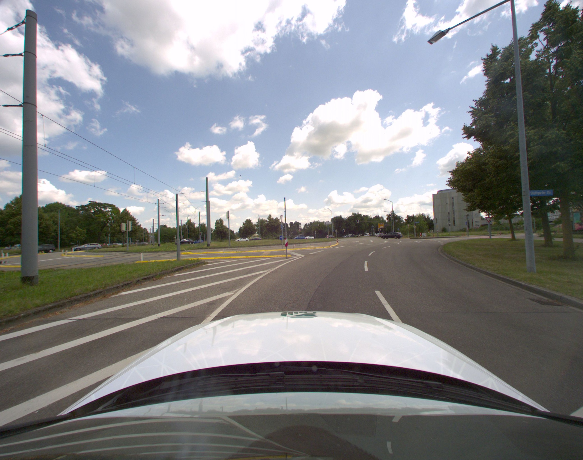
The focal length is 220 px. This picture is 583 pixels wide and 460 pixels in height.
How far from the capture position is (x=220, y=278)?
7.55 meters

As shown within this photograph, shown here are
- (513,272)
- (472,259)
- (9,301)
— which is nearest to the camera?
(9,301)

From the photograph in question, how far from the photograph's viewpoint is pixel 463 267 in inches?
361

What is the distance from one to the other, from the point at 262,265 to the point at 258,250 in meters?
8.62

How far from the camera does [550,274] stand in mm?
7056

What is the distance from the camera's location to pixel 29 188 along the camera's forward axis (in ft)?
21.7

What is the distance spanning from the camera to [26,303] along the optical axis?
4419mm

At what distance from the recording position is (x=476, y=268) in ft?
27.8

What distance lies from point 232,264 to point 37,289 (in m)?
6.43

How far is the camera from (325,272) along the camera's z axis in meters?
8.67

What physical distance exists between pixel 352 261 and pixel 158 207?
40.6 m

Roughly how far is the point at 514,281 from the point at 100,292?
36.9 ft

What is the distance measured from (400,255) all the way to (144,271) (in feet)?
44.0

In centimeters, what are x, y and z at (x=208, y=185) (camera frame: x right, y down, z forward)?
(-1095, -533, 2732)

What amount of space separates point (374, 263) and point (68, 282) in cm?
1125

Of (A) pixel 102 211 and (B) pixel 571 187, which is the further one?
(A) pixel 102 211

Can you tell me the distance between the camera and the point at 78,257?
2019 centimetres

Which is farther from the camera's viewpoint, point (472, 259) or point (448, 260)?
point (448, 260)

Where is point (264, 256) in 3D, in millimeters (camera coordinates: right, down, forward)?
(-2048, 1822, 14262)

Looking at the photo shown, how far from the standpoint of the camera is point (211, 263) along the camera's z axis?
11489mm

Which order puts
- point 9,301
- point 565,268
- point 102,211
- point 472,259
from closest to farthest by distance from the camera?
point 9,301 → point 565,268 → point 472,259 → point 102,211

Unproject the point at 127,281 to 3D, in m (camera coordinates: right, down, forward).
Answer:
(-5.06, 1.58, 6.56)
